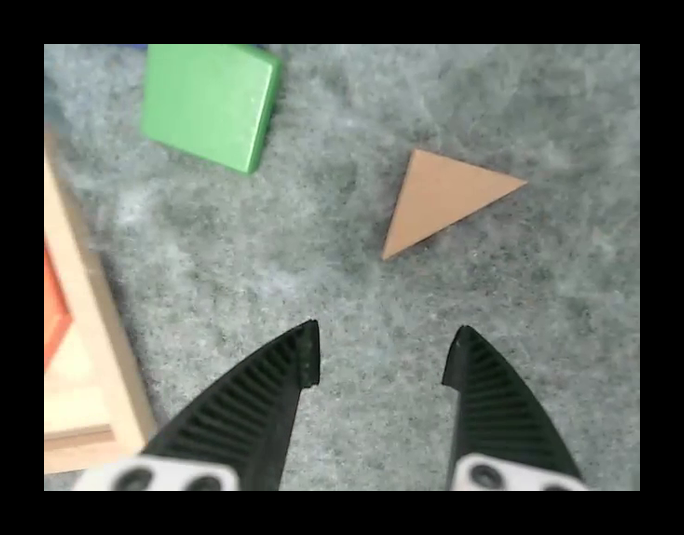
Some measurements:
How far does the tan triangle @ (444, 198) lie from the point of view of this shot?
about 12.6 cm
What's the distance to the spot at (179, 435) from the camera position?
about 8.2 cm
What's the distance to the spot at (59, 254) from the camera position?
about 13.8 cm
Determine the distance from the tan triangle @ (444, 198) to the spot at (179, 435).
about 9.3 cm
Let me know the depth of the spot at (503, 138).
about 13.0 cm
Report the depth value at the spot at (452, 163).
about 12.3 cm
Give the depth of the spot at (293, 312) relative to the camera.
about 14.7 cm
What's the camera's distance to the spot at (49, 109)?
about 13.9 cm
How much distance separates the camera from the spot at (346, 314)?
about 14.5 cm
